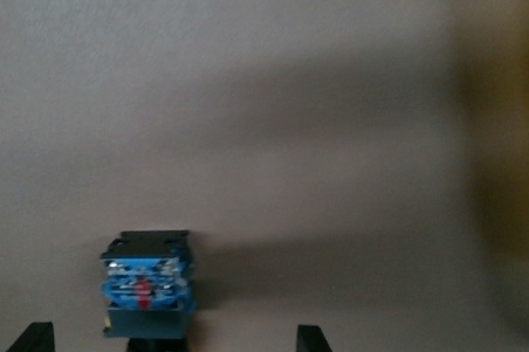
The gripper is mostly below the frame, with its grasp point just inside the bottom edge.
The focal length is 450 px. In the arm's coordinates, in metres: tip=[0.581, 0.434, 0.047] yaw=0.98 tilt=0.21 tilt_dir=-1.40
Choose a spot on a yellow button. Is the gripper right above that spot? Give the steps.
Yellow button: pixel (150, 329)
Spot straight below the gripper: (195, 291)
Error right in the picture ≈ -0.018 m
Error up in the picture ≈ -0.013 m
Picture right, in the arm's axes = (cos(yaw), sin(yaw)) = (cos(0.98), sin(0.98)) = (0.557, 0.830)
Picture up, in the arm's axes = (-sin(yaw), cos(yaw)) = (-0.830, 0.557)
Move = error right × picture right + error up × picture up = -0.018 × (0.557, 0.830) + (-0.013) × (-0.830, 0.557) = (0.001, -0.022) m
Target = tip + move = (0.581, 0.434) + (0.001, -0.022) = (0.582, 0.412) m
Distance to move = √(0.001² + (-0.022)²) = 0.022 m
Lined up (within 0.02 m)? 0.022 ≥ 0.02, so no
